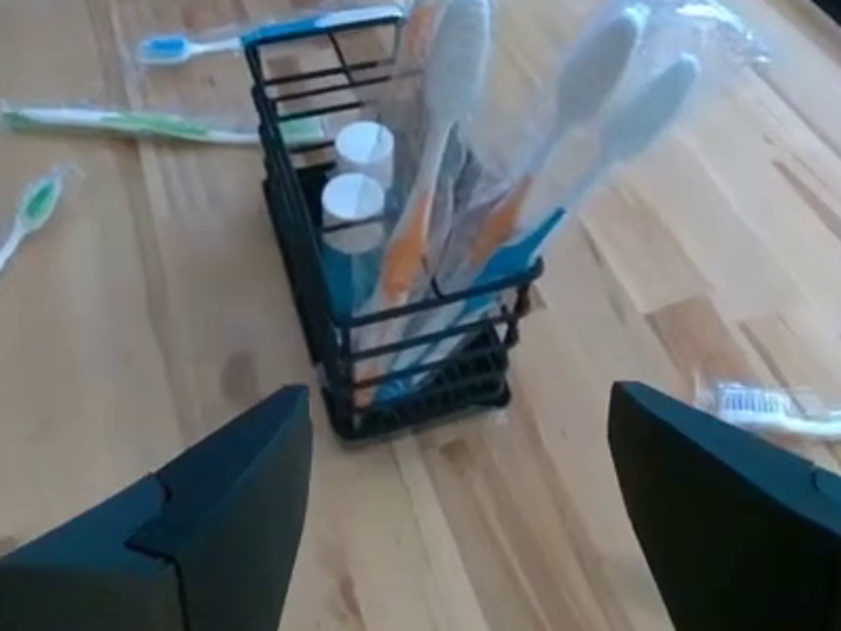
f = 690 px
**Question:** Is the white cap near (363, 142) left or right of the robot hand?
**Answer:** left

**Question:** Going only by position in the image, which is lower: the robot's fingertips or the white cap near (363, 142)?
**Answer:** the robot's fingertips

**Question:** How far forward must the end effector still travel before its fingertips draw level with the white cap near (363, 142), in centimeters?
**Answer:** 16.7

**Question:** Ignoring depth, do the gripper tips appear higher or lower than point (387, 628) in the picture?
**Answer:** higher

